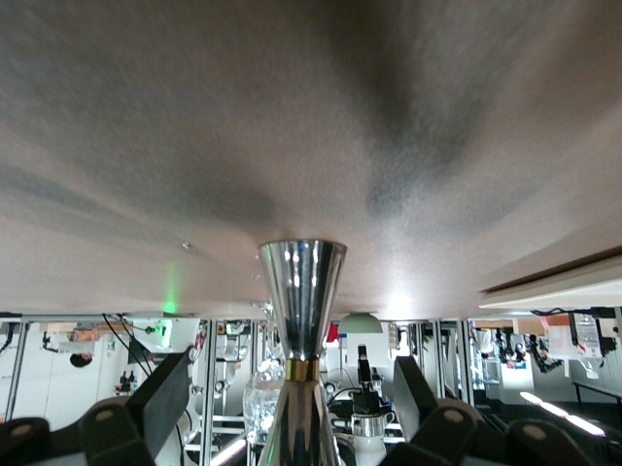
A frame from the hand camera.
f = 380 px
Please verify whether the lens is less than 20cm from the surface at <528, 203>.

Yes

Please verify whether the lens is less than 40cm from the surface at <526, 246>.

Yes

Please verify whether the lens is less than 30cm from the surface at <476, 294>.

No

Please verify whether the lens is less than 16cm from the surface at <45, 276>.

No

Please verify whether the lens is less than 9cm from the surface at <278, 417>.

No

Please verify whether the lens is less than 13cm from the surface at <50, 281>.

No

